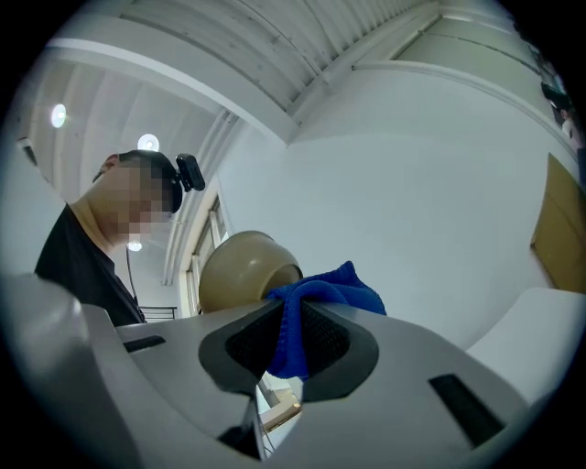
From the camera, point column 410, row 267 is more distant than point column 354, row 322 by 39 cm.
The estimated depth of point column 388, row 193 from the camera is 56 cm.
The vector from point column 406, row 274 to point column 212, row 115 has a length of 386 cm.
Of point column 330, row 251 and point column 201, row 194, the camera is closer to point column 330, row 251.
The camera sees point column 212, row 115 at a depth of 220 cm.
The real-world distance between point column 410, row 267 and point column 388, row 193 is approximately 34 cm.
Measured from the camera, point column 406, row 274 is 46 cm away.
